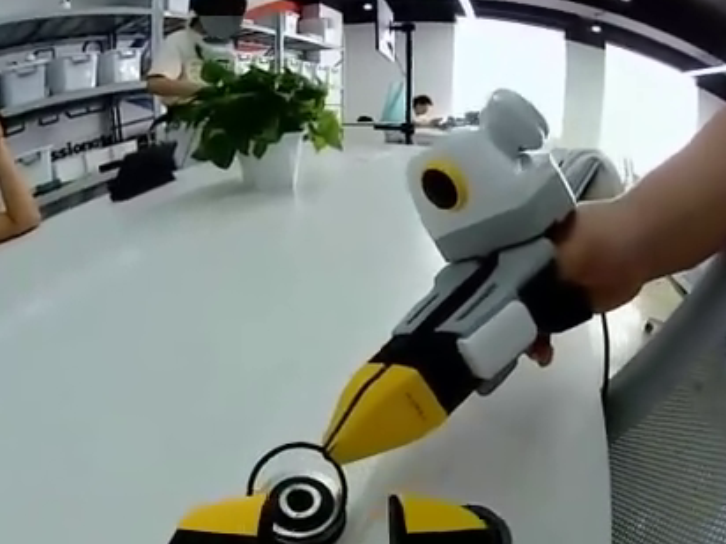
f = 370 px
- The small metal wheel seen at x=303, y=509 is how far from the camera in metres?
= 0.142
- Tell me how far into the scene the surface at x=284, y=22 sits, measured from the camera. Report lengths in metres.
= 3.041
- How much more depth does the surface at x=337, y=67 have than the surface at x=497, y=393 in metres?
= 3.955
